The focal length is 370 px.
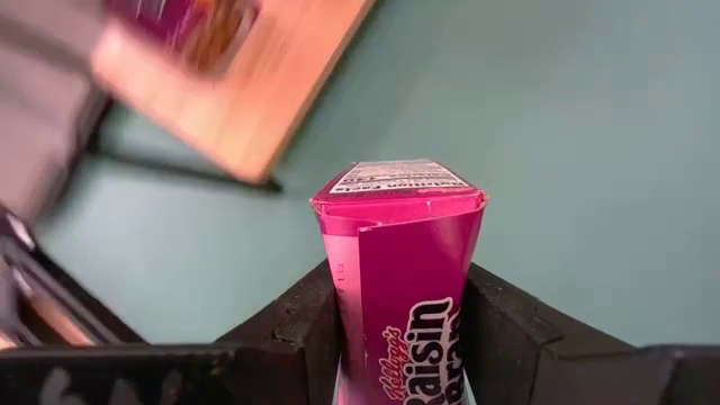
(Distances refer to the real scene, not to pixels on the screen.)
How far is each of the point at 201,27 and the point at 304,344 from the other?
0.249 metres

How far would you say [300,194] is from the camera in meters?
0.306

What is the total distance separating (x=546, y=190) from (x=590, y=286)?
74 mm

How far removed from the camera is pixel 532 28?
0.916 ft

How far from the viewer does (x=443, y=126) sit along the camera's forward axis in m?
0.286

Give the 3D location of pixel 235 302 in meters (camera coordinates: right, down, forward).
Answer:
(-0.108, 0.082, 0.309)

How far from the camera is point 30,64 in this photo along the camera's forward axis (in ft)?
1.131

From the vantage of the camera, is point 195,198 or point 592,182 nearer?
point 592,182

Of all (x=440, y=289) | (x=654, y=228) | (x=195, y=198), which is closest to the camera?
(x=440, y=289)

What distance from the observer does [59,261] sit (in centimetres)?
34.4

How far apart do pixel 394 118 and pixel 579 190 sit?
0.148 meters

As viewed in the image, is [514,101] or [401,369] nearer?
[401,369]

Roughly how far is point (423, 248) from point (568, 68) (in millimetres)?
268

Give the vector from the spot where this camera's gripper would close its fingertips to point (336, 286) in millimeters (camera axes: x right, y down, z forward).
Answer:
(-16, -1, -27)

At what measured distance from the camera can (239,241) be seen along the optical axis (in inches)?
12.32

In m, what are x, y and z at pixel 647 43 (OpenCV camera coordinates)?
(0.206, -0.118, 0.262)

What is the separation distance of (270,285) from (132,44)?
0.231 meters

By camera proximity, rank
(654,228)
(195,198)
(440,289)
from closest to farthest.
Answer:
(440,289) → (654,228) → (195,198)

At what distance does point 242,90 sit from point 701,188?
0.333 metres

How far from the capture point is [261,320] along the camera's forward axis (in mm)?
67

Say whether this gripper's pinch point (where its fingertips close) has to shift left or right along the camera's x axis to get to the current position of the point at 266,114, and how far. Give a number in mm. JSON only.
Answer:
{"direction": "left", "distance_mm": 82}

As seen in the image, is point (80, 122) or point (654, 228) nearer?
point (654, 228)

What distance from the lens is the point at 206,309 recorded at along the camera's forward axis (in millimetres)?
314

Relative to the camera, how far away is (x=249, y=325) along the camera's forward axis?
6.5 centimetres

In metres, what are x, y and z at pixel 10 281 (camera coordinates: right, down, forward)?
(-0.334, 0.072, 0.342)

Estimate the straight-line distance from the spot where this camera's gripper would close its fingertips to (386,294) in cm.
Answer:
3.3

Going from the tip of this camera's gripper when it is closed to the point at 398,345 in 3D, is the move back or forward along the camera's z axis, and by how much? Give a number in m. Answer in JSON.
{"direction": "back", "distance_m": 0.030}
